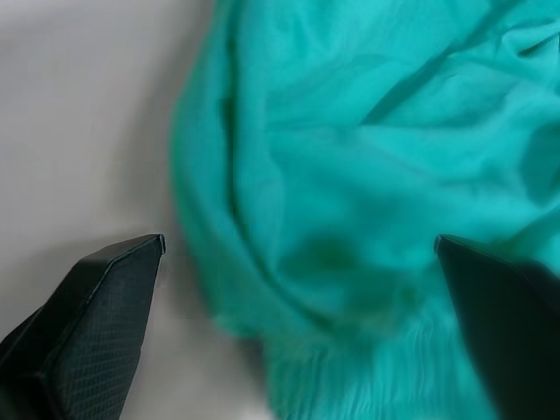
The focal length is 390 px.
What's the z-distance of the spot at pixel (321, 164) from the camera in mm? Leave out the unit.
106
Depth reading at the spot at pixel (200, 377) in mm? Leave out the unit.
94
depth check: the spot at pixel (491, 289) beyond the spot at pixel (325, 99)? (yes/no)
No
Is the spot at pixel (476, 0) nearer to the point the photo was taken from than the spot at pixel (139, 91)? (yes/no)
No
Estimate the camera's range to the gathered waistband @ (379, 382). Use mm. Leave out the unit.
102
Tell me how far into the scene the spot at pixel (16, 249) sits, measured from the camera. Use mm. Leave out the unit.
90
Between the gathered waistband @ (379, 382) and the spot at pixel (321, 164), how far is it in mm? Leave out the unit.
60
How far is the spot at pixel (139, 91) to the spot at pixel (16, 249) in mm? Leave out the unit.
49
